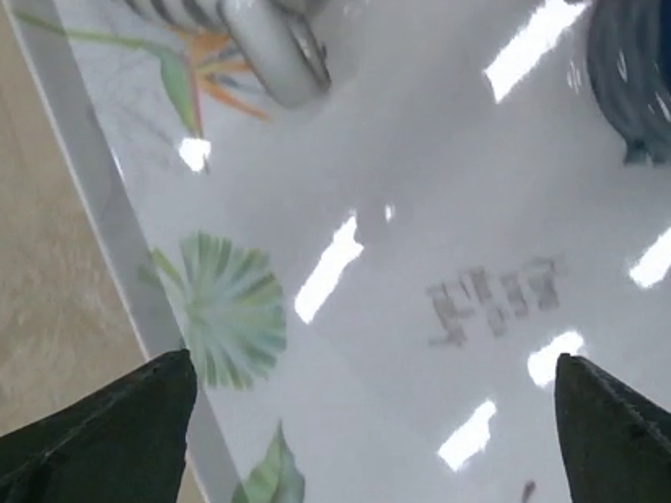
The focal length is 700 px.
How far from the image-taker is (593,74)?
0.825ft

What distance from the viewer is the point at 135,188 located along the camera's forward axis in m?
0.304

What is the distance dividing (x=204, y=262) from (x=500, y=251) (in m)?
0.125

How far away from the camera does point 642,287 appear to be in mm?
274

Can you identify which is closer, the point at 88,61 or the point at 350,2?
the point at 350,2

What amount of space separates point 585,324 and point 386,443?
10.2cm

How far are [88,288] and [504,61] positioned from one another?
20.5 centimetres

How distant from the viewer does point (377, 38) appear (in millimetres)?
272

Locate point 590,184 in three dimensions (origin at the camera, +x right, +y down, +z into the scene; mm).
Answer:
(101, -27, 269)

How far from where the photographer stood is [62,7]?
0.959 feet

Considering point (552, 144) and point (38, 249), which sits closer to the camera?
point (552, 144)

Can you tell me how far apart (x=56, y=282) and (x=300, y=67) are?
165mm

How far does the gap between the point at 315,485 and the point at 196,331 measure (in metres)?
0.089

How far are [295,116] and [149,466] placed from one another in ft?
0.605

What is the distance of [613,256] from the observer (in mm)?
274

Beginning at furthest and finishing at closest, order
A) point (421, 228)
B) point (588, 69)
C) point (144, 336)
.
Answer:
point (144, 336) > point (421, 228) > point (588, 69)

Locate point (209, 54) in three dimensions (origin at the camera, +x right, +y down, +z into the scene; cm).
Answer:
(-4.9, -7.8, 28.5)

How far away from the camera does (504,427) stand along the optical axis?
0.978 ft

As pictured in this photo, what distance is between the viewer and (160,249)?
0.308 meters

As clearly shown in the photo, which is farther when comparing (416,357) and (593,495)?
(416,357)

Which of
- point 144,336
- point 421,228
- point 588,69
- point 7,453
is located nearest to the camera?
point 7,453

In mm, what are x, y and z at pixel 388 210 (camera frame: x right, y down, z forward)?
(22, -17, 285)

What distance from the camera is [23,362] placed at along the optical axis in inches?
13.33
